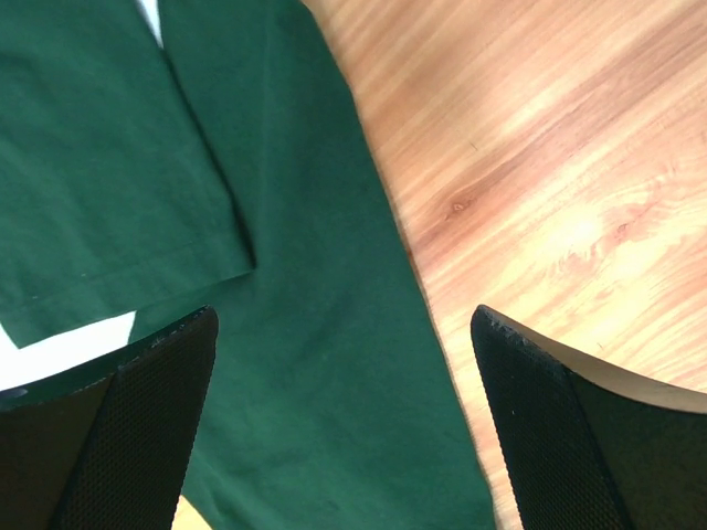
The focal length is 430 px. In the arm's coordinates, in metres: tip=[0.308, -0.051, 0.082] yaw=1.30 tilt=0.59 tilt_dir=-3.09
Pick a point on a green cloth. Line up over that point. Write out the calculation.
Green cloth: pixel (333, 430)
Spot straight below the gripper: (375, 264)
Error right in the image ~ -0.024 m
Error up in the image ~ -0.104 m
Image right, in the arm's axes = (cos(yaw), sin(yaw)) = (cos(1.30), sin(1.30)) = (0.267, 0.964)
Image up, in the arm's axes = (-sin(yaw), cos(yaw)) = (-0.964, 0.267)
Move = error right * image right + error up * image up = -0.024 * (0.267, 0.964) + (-0.104) * (-0.964, 0.267) = (0.094, -0.051) m
New position = tip + move = (0.308, -0.051) + (0.094, -0.051) = (0.402, -0.102) m
Length of the move = sqrt(0.094**2 + (-0.051)**2) = 0.107 m
Lined up already (within 0.02 m)? 0.107 >= 0.02, so no
